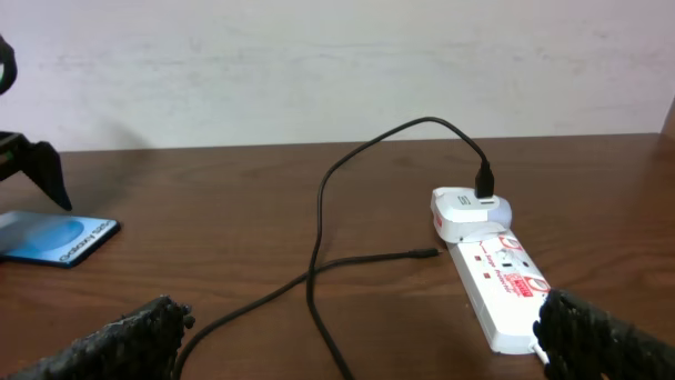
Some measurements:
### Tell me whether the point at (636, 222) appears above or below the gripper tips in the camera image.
above

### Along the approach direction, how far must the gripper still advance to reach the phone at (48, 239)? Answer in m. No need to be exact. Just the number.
0.26

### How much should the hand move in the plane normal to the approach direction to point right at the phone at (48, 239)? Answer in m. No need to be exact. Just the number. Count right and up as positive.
[-0.33, -0.13]

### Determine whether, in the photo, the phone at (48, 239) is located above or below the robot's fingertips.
above

